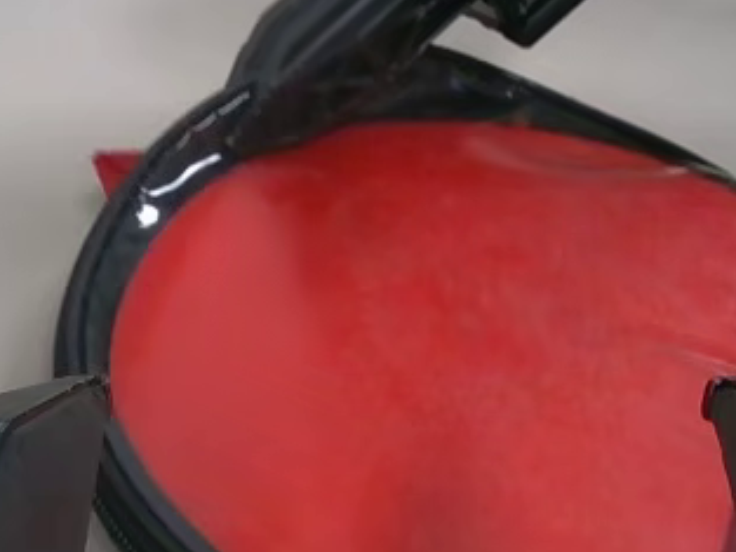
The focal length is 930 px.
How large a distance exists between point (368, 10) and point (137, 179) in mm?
69

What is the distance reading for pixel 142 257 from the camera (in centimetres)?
21.7

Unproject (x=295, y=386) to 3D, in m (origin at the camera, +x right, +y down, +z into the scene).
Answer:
(-0.016, 0.024, 0.197)

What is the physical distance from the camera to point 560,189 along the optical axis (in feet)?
0.818

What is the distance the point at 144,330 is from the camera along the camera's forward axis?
0.666 ft

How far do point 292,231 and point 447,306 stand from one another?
0.140 ft

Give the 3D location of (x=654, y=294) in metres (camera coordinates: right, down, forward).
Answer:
(0.069, 0.005, 0.225)

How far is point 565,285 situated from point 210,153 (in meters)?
0.095

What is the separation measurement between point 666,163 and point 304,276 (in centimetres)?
10.8

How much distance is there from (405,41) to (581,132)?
0.062 meters

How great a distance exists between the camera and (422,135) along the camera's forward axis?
10.20 inches

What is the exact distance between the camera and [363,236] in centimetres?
23.0

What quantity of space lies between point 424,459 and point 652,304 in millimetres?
73

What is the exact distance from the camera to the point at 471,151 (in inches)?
10.10

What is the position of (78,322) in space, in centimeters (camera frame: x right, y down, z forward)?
(-6.2, 1.0, 19.8)

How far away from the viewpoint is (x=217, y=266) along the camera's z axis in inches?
8.58

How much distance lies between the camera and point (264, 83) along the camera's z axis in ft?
0.769

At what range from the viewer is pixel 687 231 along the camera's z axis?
23.9 centimetres
